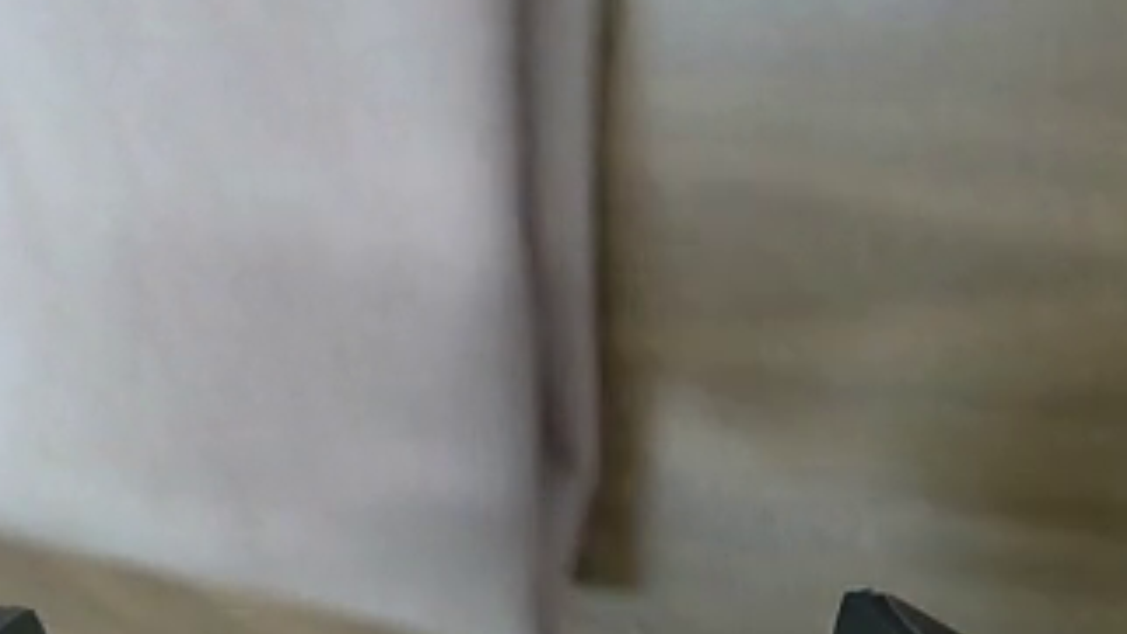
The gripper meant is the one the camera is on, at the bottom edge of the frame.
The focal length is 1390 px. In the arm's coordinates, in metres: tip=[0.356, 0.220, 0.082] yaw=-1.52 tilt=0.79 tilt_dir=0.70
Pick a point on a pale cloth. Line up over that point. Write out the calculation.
Pale cloth: at (43, 19)
Where the gripper would land: (626, 513)
Error right in the picture ≈ -0.097 m
Error up in the picture ≈ 0.066 m
Picture right, in the arm's axes = (cos(yaw), sin(yaw)) = (cos(-1.52), sin(-1.52)) = (0.051, -0.999)
Picture up, in the arm's axes = (-sin(yaw), cos(yaw)) = (0.999, 0.051)
Move = error right · picture right + error up · picture up = -0.097 · (0.051, -0.999) + 0.066 · (0.999, 0.051) = (0.061, 0.100) m
Goal = tip + move = (0.356, 0.220) + (0.061, 0.100) = (0.417, 0.320) m
Distance to move = √(0.061² + 0.100²) = 0.117 m
Lined up to begin with (within 0.02 m)? 0.117 ≥ 0.02, so no
